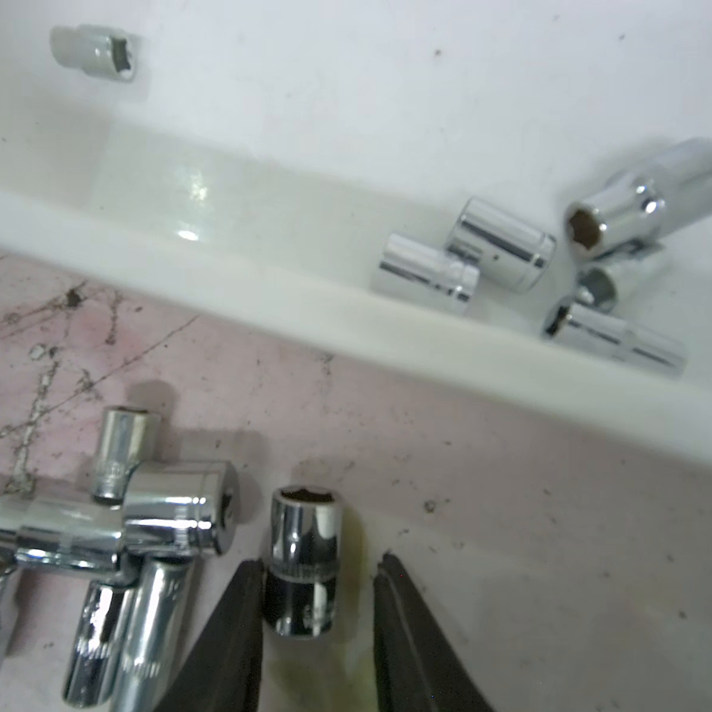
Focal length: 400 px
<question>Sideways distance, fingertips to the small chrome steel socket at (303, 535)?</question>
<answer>left 0.1 in</answer>
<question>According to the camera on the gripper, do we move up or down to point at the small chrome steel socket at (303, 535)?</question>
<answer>up</answer>
